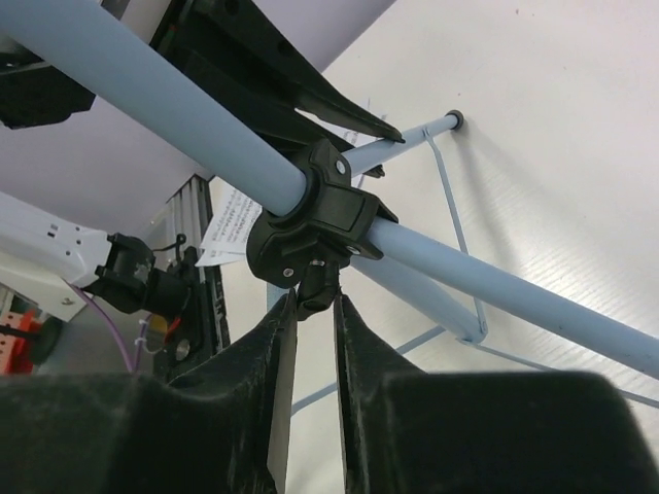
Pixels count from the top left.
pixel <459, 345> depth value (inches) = 12.9
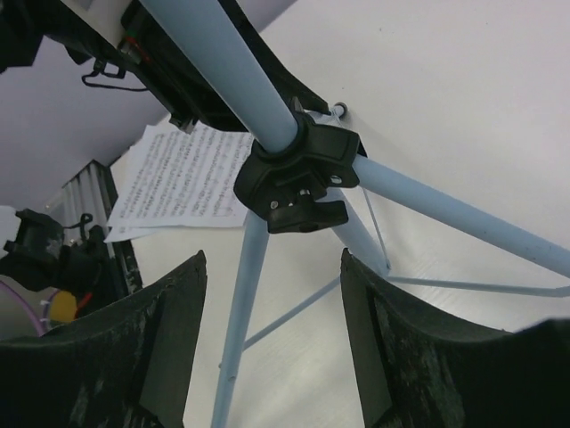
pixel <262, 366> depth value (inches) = 14.3
